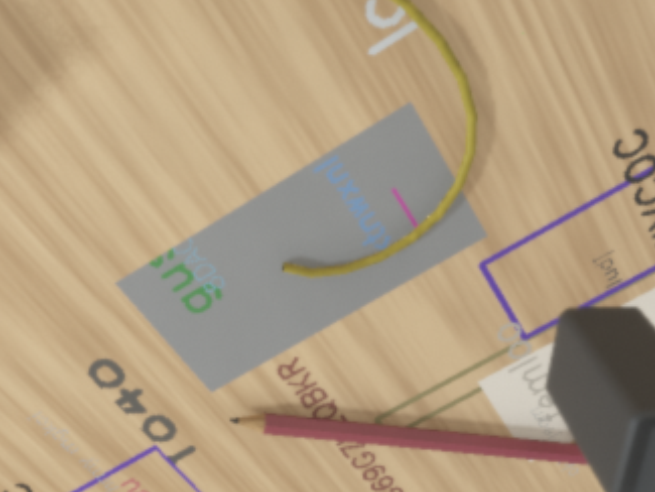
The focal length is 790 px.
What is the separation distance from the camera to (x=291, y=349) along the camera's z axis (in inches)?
10.38

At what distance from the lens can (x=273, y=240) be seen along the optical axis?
0.242 meters

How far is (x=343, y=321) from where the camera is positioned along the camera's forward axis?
0.858 feet

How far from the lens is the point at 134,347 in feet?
0.829

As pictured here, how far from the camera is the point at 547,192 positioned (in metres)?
0.250

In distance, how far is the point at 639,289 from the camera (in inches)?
10.84

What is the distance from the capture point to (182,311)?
24.9 cm

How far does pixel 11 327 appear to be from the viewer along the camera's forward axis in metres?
0.241

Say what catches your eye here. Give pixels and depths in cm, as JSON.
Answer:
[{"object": "pencil", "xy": [412, 438], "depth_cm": 28.3}]
